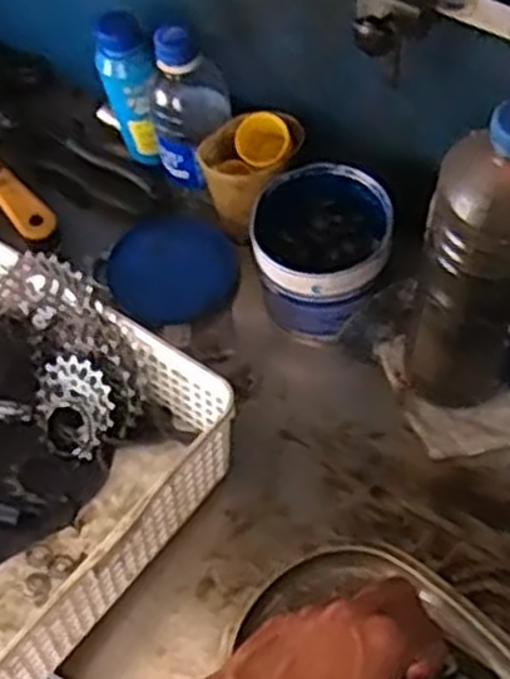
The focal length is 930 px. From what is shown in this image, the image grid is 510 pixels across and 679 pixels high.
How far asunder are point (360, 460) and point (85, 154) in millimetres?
361

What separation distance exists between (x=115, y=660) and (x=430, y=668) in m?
0.215

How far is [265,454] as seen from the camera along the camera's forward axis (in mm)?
671

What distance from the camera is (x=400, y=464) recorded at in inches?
25.97

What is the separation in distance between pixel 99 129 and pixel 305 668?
55.5 cm

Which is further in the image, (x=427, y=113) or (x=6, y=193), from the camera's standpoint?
(x=6, y=193)

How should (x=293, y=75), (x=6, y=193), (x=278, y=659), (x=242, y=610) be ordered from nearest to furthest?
(x=278, y=659) < (x=242, y=610) < (x=293, y=75) < (x=6, y=193)

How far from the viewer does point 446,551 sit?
2.045ft

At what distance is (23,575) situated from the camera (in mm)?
616

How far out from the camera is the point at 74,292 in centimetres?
65.0

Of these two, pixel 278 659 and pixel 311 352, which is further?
pixel 311 352

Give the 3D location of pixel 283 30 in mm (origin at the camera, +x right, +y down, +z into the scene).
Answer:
(21, -226, 682)

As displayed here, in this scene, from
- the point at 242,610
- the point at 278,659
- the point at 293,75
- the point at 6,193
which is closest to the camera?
the point at 278,659

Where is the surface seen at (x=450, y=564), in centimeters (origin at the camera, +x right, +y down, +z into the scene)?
(13.1, 15.1, 61.8)

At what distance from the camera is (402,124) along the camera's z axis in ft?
2.160

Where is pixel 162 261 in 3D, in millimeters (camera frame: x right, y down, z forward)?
(-75, -63, 758)

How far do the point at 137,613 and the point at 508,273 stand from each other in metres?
0.325

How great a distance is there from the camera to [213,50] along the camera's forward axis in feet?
2.321

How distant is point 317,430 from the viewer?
67.3cm

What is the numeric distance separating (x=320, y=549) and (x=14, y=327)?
28.8 centimetres

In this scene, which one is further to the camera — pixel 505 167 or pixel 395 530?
pixel 395 530

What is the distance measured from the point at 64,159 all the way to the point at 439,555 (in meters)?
0.456

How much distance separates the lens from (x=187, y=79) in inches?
27.28
